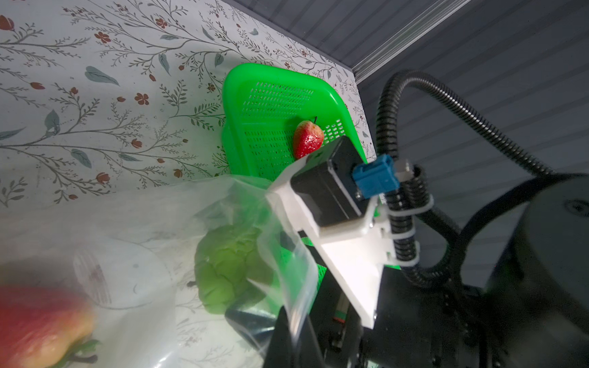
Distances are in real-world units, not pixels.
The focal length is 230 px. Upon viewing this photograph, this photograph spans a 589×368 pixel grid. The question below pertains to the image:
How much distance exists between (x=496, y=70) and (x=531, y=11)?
0.12 metres

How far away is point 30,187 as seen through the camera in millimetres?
208

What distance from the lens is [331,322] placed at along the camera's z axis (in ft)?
0.41

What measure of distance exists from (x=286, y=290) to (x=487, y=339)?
10.1 centimetres

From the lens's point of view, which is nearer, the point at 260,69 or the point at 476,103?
the point at 260,69

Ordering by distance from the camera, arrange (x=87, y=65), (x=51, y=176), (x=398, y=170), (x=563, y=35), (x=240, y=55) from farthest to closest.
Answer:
(x=563, y=35) > (x=240, y=55) > (x=87, y=65) > (x=51, y=176) > (x=398, y=170)

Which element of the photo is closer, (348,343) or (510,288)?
(510,288)

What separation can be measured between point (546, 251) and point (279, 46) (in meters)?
0.56

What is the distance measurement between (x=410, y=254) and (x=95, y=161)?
1.015ft

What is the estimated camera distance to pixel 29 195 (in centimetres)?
20.7

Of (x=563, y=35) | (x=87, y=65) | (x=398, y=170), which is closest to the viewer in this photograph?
(x=398, y=170)

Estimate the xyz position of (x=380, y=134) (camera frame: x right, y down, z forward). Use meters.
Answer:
(0.043, -0.023, 0.115)

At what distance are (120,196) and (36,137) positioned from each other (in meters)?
0.09

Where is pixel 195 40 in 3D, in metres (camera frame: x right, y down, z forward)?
(-0.163, -0.219, 0.375)

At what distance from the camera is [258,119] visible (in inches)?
16.01

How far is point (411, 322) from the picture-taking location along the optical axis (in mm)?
125

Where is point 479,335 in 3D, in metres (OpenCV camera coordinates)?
(0.092, 0.071, 0.114)

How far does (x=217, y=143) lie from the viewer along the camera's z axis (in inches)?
13.83

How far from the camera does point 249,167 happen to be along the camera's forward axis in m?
0.26

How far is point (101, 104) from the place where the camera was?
264mm

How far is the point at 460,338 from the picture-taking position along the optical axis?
0.379ft

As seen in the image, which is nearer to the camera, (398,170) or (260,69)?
(398,170)

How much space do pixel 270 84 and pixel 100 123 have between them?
21.7 centimetres
